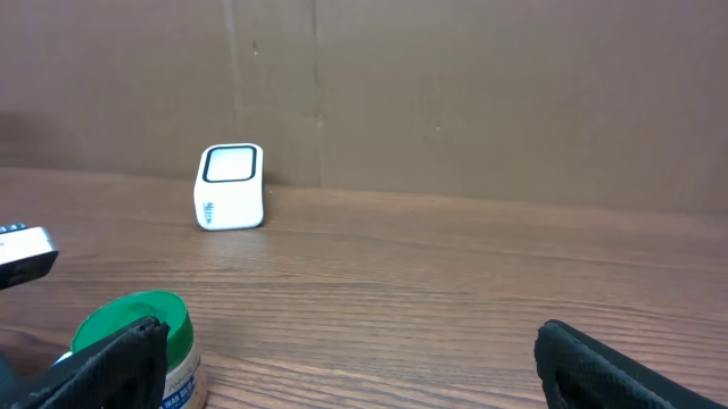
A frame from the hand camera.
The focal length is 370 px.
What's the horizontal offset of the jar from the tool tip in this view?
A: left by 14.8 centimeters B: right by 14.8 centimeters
A: left by 14.8 centimeters
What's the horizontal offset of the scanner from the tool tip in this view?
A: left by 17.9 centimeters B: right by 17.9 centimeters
A: left by 17.9 centimeters
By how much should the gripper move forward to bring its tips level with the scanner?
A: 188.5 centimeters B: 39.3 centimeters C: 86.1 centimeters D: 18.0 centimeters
B: 39.3 centimeters
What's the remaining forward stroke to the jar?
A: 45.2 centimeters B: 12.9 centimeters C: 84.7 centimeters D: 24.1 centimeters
B: 12.9 centimeters
